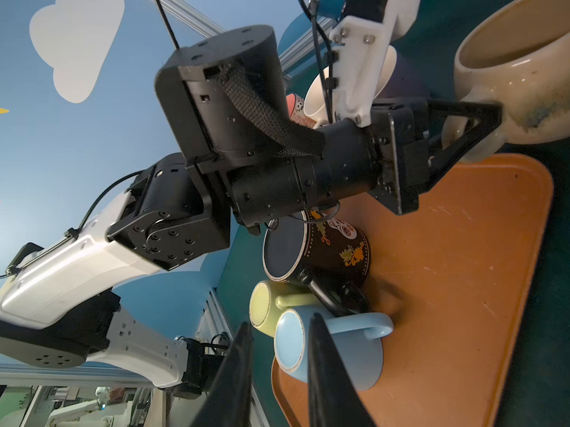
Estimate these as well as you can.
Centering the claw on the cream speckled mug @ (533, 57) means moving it 17.3cm to the right and 9.6cm up.
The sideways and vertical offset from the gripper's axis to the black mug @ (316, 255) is 5.9cm to the right and 9.7cm down.
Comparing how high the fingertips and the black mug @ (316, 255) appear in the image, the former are lower.
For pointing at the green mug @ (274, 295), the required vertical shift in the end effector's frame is down.
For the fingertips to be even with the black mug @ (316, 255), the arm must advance 16.8cm.
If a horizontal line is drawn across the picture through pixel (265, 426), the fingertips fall above it.
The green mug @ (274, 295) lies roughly 23.8cm from the fingertips.
